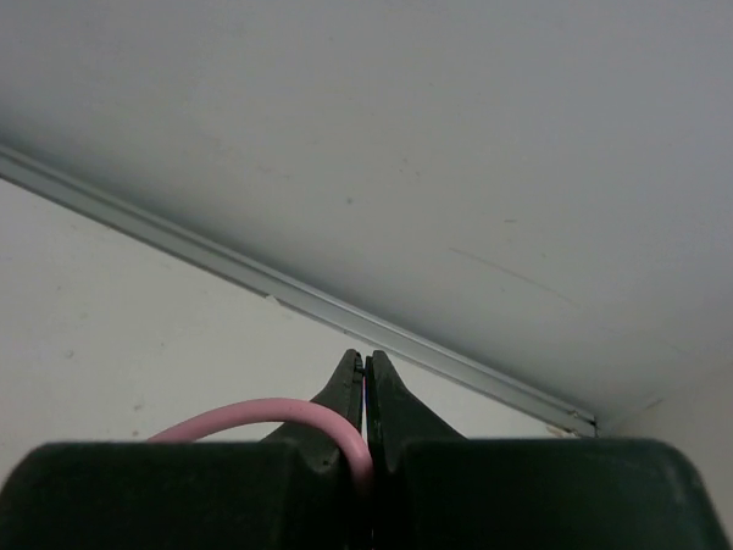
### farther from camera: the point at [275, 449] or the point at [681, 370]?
The point at [681, 370]

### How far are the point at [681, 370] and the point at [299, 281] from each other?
513 millimetres

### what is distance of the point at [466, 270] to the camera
585 millimetres

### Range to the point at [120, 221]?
603 millimetres

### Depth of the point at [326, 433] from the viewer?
82 millimetres

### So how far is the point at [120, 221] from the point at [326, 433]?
610 millimetres

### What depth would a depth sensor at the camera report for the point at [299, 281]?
661 millimetres

